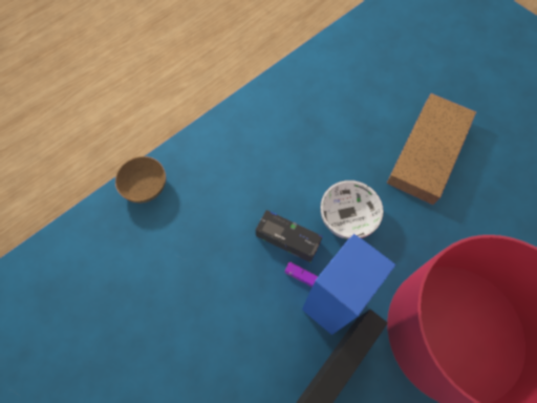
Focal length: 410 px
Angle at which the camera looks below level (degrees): 67
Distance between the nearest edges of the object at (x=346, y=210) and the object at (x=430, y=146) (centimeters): 4.5
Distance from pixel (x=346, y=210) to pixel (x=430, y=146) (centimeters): 18.3
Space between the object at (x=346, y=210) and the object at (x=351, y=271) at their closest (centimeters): 5.6
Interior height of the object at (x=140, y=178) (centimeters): 2.5
